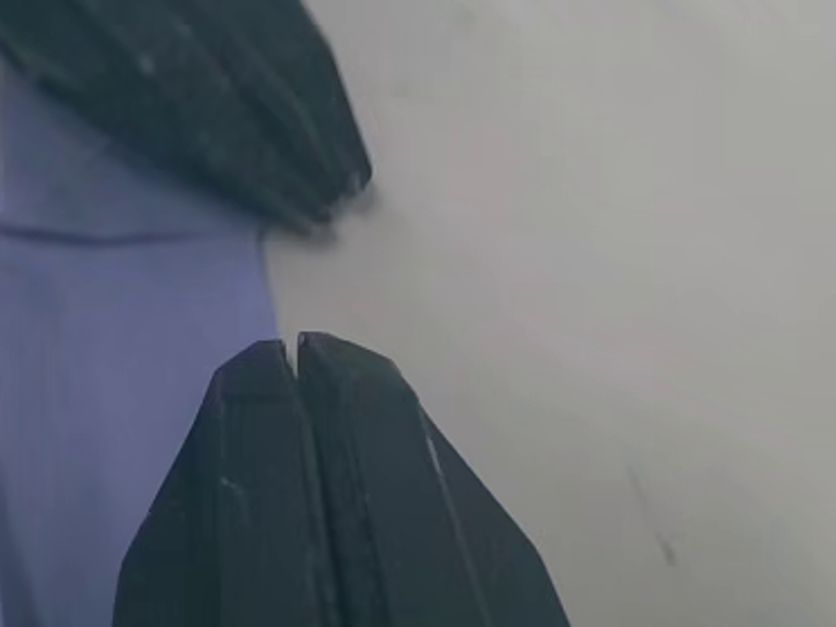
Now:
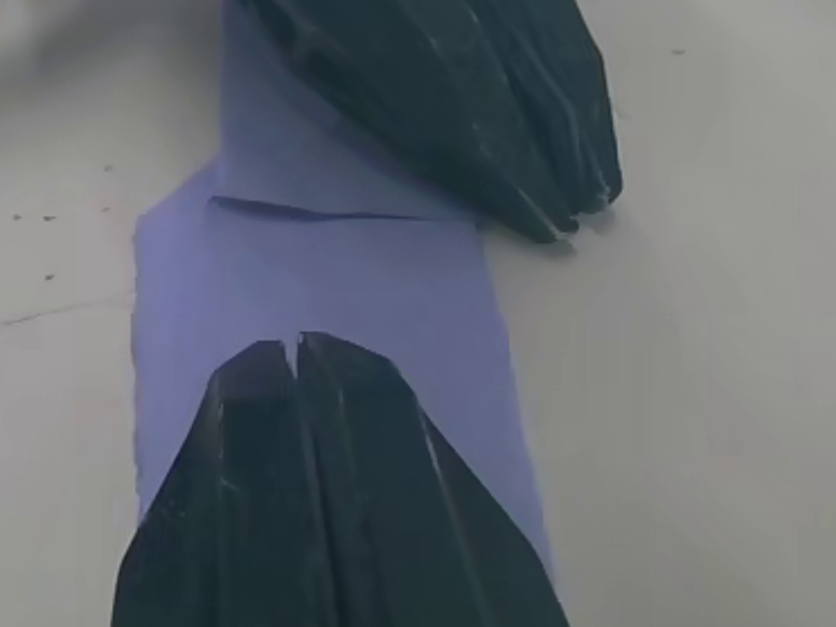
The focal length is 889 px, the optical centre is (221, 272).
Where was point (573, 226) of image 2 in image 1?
[326, 217]
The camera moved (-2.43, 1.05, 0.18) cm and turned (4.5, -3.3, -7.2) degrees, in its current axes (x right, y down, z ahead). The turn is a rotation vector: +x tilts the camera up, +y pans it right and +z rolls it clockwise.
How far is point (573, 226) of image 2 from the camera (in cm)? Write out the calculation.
Same point in image 1: (326, 217)
Lens distortion: small
Without the rotation = (326, 217) rotated by (-4.5, 3.3, 7.2) degrees = (380, 303)
Disparity in x = 380 - 573 = -193 px
Pixels from centre = 380 - 221 = 159 px
Depth = (focal length * move right - pixels from centre * move ahead) / disparity = (889 * (-2.43) - 159 * 0.18) / (-193) = (-2160.27 - 28.62) / (-193) = -2188.89 / (-193) = 11.3 cm
